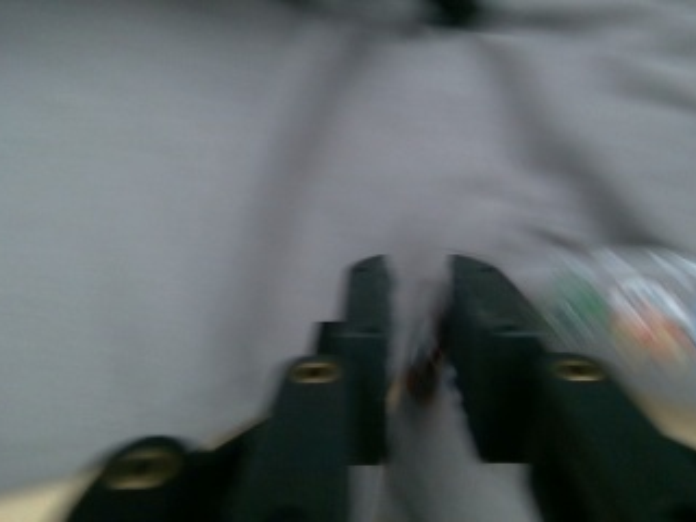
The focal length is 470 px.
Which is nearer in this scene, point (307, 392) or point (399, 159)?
point (307, 392)

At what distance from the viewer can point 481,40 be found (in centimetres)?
22.1

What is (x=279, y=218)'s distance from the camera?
0.185m

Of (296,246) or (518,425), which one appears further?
(296,246)

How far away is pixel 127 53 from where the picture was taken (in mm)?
209

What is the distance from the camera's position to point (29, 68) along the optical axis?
0.658 ft

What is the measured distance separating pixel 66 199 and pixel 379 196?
0.117 meters

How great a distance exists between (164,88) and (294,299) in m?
0.108

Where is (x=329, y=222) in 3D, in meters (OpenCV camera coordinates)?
(-0.007, -0.015, 0.186)

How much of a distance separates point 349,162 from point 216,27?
0.304ft

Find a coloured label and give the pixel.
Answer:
(670, 314)

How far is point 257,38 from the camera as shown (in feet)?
0.715

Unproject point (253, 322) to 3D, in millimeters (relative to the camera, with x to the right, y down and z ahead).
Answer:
(-33, 22, 170)

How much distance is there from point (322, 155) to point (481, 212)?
6.9 centimetres

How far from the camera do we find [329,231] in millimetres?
185

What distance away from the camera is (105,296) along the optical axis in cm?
16.8

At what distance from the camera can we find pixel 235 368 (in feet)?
0.537

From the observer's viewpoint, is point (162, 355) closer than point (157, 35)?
Yes
